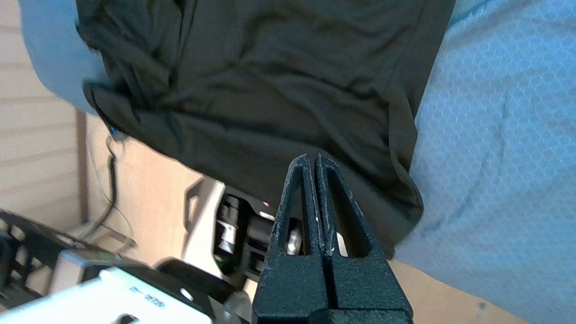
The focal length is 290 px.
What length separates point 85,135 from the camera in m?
1.349

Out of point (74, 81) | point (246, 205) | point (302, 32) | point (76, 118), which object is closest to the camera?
point (302, 32)

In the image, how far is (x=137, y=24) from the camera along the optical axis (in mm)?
354

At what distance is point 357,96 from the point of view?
287mm

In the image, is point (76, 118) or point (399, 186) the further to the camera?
point (76, 118)

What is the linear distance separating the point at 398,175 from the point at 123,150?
4.211 feet

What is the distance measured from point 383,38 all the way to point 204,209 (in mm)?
715

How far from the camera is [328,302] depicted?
7.2 cm

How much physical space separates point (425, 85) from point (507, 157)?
0.299ft

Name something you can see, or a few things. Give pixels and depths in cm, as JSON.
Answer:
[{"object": "garment", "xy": [269, 81], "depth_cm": 31.3}]

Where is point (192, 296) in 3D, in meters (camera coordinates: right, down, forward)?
(-0.143, 0.197, 0.426)

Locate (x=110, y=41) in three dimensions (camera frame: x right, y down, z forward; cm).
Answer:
(-22.8, -15.4, 36.5)

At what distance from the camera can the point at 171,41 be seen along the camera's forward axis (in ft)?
1.128

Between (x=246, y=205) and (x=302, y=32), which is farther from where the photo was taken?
(x=246, y=205)

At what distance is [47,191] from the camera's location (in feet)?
4.235

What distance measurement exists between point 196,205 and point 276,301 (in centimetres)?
84.8

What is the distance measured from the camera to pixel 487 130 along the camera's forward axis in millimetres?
243

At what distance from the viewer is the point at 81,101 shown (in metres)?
0.481
